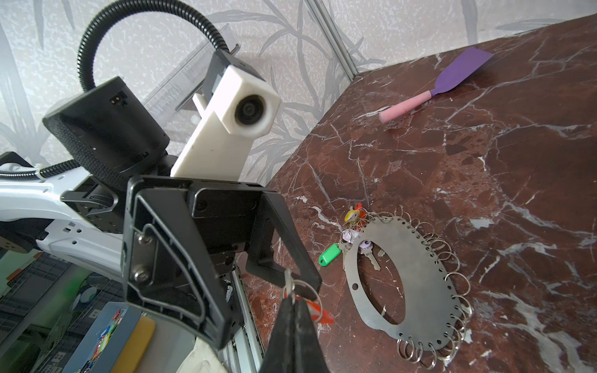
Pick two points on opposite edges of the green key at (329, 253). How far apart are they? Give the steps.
Physical size ≈ 4.5 cm
Edges: (320, 263), (338, 246)
Size in the image = sqrt((338 - 320)^2 + (263 - 246)^2) = 25 px
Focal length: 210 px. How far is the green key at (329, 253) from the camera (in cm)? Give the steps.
Distance from the camera = focal length * physical size / size in the image = 210 * 4.5 / 25 = 37.8 cm
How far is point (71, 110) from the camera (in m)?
0.14
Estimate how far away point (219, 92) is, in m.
0.12
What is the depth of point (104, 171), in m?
0.17
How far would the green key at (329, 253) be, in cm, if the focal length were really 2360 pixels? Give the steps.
Distance from the camera = focal length * physical size / size in the image = 2360 * 4.5 / 25 = 424.8 cm
